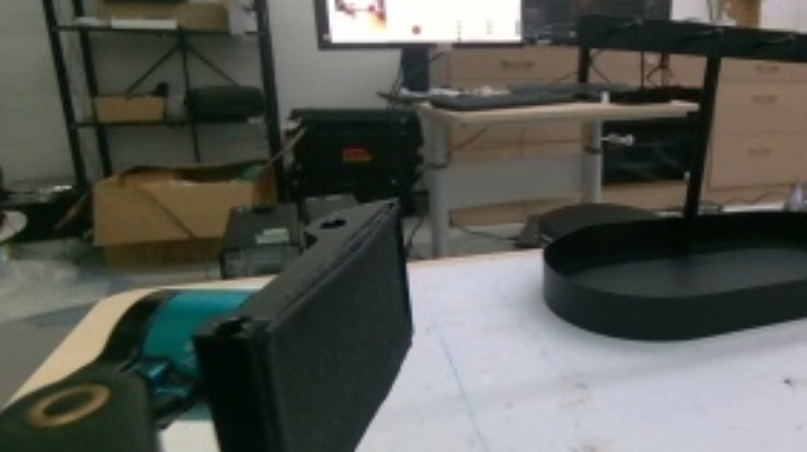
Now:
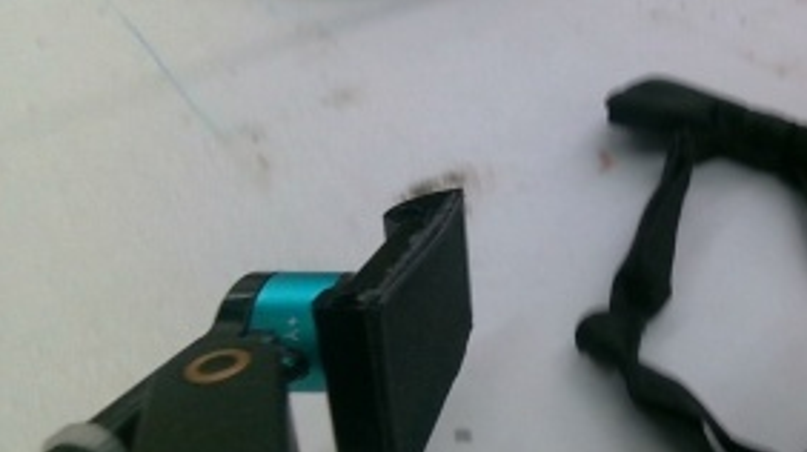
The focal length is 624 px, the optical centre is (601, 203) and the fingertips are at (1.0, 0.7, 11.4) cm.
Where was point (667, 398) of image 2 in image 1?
out of view
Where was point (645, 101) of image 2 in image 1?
out of view
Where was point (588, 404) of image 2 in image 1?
out of view
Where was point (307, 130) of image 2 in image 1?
out of view
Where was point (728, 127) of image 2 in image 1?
out of view
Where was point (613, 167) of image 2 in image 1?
out of view
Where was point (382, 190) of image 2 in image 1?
out of view
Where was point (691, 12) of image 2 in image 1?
out of view
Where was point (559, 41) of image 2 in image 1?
[780, 437]
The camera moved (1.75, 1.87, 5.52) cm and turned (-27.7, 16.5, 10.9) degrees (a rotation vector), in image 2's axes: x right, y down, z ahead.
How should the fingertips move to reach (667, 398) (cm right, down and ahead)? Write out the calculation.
Same point in image 1: out of view, so can't triangulate
Depth by eye ~ 13.9 cm
Right of the camera = (x - centre x) * depth / focal length = (667 - 601) * 13.9 / 624 = 1.5 cm
Down from the camera = (y - centre y) * depth / focal length = (398 - 203) * 13.9 / 624 = 4.3 cm
Offset = (right, down, depth) - fingertips = (1.5, 4.3, 13.9) - (1.0, 0.7, 11.4) = (0.5, 3.6, 2.5) cm
If I closed now, would that point be between the fingertips? no
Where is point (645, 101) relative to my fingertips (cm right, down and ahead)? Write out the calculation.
Same point in image 1: out of view, so can't triangulate
Depth by eye ~ 20.5 cm
Right of the camera = (x - centre x) * depth / focal length = (645 - 601) * 20.5 / 624 = 1.4 cm
Down from the camera = (y - centre y) * depth / focal length = (101 - 203) * 20.5 / 624 = -3.4 cm
Offset = (right, down, depth) - fingertips = (1.4, -3.4, 20.5) - (1.0, 0.7, 11.4) = (0.4, -4.1, 9.1) cm
If I closed now, would that point be between the fingertips? no
